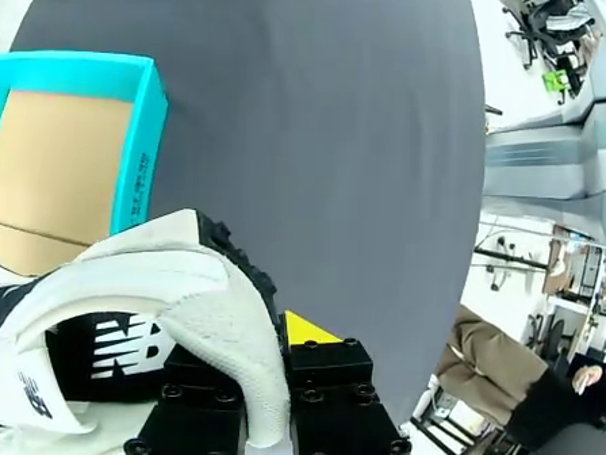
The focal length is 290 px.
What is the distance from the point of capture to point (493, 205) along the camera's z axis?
0.890m

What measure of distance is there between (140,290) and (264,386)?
4.8 cm

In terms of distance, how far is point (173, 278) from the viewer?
0.273 ft

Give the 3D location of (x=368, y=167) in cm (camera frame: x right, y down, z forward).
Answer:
(10.7, -9.5, 44.6)

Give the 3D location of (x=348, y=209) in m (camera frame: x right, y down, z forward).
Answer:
(0.071, -0.028, 0.442)

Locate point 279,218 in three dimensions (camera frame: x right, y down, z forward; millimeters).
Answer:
(-33, -12, 404)

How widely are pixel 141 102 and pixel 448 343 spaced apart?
1.732 metres

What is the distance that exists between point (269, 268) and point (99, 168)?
0.915 ft

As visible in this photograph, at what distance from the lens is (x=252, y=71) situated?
0.360m

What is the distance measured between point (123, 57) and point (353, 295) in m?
0.461

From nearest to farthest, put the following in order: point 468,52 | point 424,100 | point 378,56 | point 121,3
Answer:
point 121,3 → point 378,56 → point 424,100 → point 468,52

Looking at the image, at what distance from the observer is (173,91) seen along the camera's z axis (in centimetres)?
32.5

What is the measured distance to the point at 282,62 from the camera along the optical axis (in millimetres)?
373

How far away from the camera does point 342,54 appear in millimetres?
406

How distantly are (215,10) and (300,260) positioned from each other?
407 millimetres

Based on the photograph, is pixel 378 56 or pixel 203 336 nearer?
pixel 203 336

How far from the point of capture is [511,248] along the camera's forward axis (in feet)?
5.999

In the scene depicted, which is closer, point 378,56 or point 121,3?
point 121,3

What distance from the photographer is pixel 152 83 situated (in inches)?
8.53

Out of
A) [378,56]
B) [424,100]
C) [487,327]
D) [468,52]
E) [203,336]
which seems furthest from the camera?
[487,327]

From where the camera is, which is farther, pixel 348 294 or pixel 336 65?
pixel 348 294

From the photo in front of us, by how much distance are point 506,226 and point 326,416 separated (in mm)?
2285

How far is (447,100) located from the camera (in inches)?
19.73
